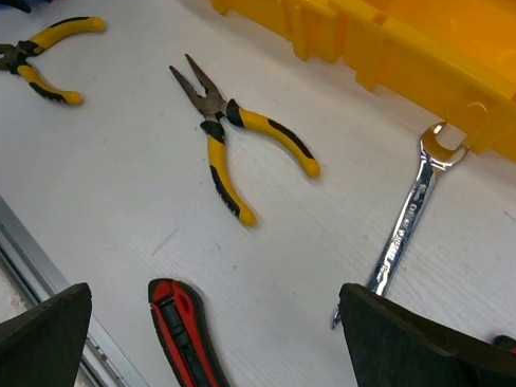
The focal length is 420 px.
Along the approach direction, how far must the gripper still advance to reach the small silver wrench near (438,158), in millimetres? Approx. 149 millimetres.
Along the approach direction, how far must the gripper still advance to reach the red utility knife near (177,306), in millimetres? Approx. 84 millimetres.
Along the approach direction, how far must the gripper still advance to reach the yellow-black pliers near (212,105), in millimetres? Approx. 223 millimetres.
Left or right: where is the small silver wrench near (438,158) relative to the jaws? Right.
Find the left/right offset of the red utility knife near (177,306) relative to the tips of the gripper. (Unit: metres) Left 0.028 metres.
